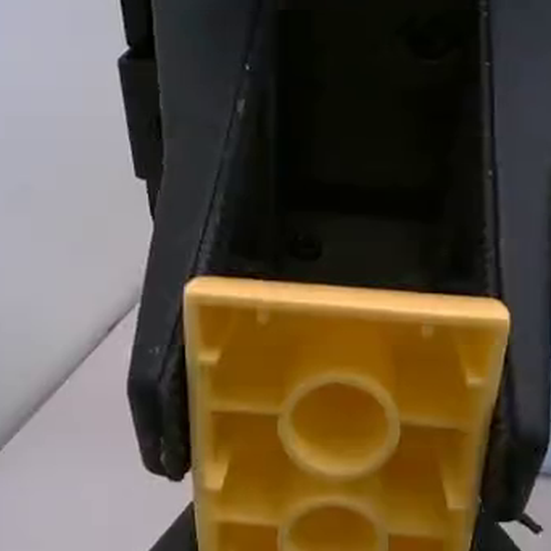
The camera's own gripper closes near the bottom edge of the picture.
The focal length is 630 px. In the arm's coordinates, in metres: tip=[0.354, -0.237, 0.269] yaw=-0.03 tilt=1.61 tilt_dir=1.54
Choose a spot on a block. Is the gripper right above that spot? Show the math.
Block: pixel (339, 471)
Where the gripper would land: below the picture
Gap right in the picture ≈ 0.002 m
Gap up in the picture ≈ -0.016 m (as if seen from straight overhead; perspective puts the point's pixel above the landing spot)
Picture right, in the arm's axes = (cos(yaw), sin(yaw)) = (cos(-0.03), sin(-0.03)) = (1.000, -0.030)
Picture up, in the arm's axes = (-sin(yaw), cos(yaw)) = (0.030, 1.000)
Move = gap right · picture right + gap up · picture up = 0.002 · (1.000, -0.030) + (-0.016) · (0.030, 1.000) = (0.002, -0.016) m
Target = tip + move = (0.354, -0.237) + (0.002, -0.016) = (0.356, -0.253) m
Distance to move = √(0.002² + (-0.016)²) = 0.016 m
Lined up (within 0.02 m)? 0.016 < 0.02, so yes
